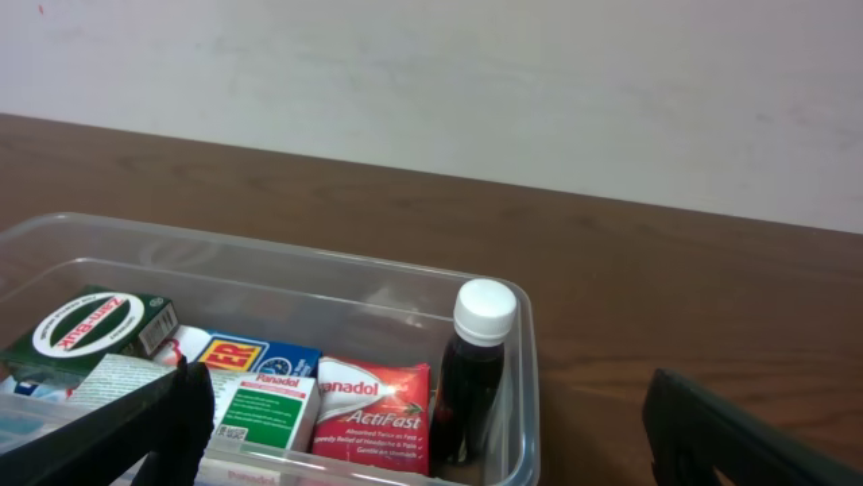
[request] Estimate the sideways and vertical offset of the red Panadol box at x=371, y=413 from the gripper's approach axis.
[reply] left 31 mm / down 111 mm
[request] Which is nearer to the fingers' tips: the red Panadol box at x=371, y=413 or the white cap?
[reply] the white cap
